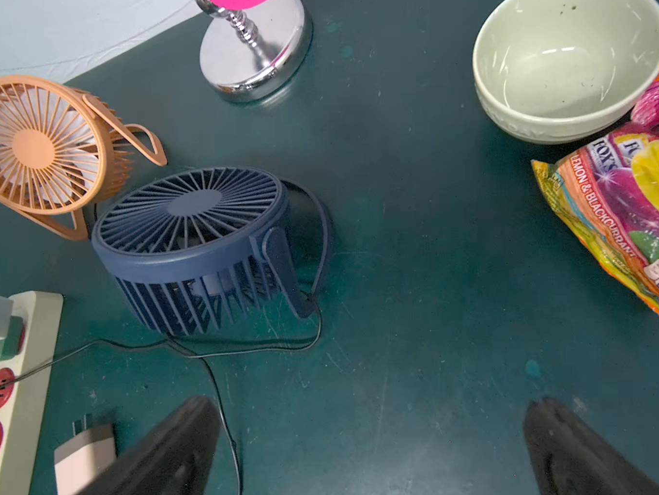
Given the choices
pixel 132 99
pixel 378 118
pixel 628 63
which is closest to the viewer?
pixel 628 63

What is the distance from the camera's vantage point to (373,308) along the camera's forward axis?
276 mm

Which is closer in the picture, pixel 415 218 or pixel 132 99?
pixel 415 218

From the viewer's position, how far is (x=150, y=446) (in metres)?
0.088

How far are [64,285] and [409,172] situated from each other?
1.423 ft

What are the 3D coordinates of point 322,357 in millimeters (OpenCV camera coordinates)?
(-4, 86, 283)

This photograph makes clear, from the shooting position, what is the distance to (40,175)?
1.230 feet

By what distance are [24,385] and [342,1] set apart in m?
0.530

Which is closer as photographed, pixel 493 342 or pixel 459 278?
pixel 493 342

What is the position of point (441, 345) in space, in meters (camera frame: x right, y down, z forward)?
(0.088, 0.070, 0.247)

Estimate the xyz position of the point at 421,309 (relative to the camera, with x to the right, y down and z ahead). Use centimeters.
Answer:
(7.6, 4.6, 25.9)

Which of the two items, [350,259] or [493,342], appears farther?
[350,259]

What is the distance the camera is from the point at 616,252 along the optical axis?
0.608ft

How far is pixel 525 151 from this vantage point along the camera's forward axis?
0.255 meters

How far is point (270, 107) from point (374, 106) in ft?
0.423

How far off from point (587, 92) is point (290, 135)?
0.909 ft

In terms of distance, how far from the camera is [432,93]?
30.4 centimetres

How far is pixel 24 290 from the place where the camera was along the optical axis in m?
0.468

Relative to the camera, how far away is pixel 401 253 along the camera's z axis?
27.7 cm

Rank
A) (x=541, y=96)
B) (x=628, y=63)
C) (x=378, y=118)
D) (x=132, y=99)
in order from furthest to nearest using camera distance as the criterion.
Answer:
1. (x=132, y=99)
2. (x=378, y=118)
3. (x=541, y=96)
4. (x=628, y=63)

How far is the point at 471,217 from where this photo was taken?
10.25 inches

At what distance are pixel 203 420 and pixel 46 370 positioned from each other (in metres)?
0.411

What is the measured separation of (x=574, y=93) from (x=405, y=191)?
15.4 cm
